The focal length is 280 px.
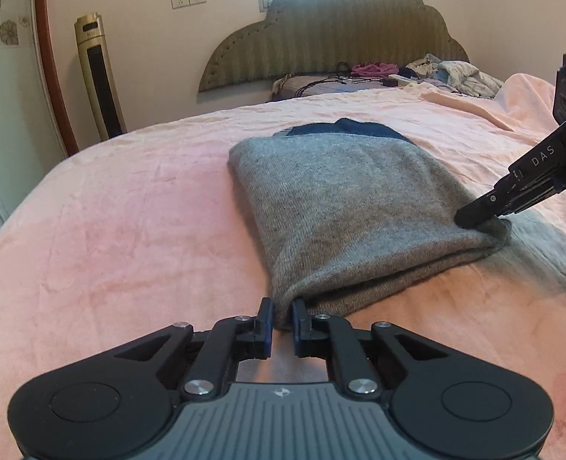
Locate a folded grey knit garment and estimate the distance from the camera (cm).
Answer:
(353, 206), 18.9 cm

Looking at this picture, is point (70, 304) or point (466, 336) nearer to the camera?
point (466, 336)

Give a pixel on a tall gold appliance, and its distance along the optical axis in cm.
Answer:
(99, 75), 85.0 cm

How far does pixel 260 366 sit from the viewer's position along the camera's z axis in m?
0.138

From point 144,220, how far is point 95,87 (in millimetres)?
1061

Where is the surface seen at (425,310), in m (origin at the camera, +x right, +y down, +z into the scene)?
(0.089, 0.050, 0.154)

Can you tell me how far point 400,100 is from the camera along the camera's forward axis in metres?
0.616

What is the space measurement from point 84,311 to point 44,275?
9.6 centimetres

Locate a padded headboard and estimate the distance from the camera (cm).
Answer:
[334,38], 129.1 cm

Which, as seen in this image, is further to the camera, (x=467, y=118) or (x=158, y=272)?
(x=467, y=118)

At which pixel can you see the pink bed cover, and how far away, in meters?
(117, 221), 0.271 meters

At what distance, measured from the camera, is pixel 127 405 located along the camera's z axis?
46mm

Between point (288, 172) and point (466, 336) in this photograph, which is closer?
point (466, 336)

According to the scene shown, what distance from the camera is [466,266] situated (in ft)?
0.577

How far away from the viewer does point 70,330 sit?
0.155m

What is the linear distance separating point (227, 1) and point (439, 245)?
1.511 m

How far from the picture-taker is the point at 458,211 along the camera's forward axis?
0.186 metres

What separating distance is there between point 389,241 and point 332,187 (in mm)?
65

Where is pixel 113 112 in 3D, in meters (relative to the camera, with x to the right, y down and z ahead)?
(-0.727, -0.510, 0.967)

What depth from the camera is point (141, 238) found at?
24.2 centimetres

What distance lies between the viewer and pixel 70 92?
3.194 ft
